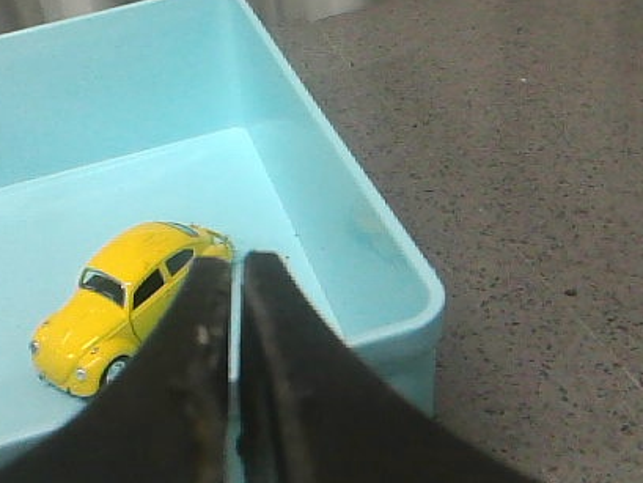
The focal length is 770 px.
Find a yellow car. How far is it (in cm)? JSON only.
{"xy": [82, 346], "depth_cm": 33.3}
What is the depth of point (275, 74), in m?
0.387
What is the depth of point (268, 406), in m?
0.082
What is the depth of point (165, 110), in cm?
51.4
